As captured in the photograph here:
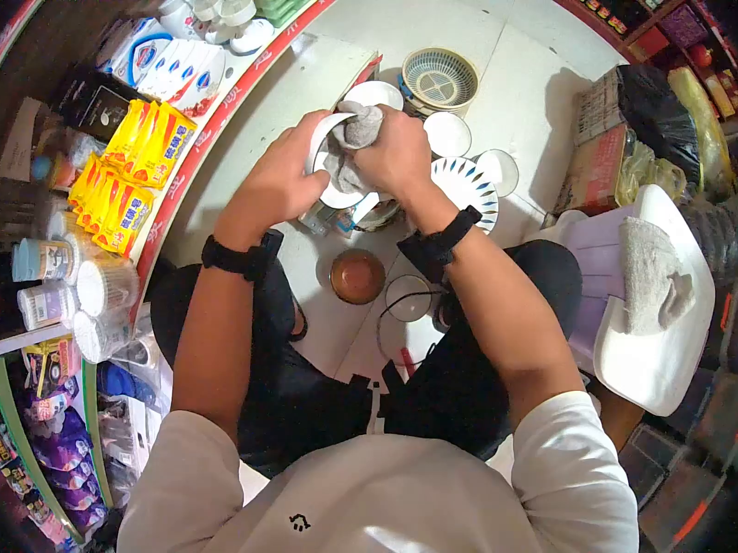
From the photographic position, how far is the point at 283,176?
25.1 cm

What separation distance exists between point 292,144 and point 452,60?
708 mm

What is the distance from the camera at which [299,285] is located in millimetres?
812

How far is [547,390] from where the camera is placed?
225 mm

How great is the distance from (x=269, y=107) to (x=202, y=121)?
0.43m

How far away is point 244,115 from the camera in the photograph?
61.2 cm

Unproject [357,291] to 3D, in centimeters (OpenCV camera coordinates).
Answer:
(-2.9, 3.7, 72.3)

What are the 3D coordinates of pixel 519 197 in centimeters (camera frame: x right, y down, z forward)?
(47.3, -24.3, 77.2)

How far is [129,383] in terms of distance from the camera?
1.721ft

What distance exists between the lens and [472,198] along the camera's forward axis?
571mm

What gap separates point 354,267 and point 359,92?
0.44 m

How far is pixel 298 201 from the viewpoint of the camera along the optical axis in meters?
0.27

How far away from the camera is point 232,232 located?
245 millimetres

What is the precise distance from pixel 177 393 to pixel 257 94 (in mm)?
751

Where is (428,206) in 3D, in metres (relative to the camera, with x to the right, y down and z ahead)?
(0.063, -0.075, 0.290)

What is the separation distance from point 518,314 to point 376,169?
217mm

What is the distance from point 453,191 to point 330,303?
458 mm

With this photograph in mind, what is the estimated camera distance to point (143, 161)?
0.24m
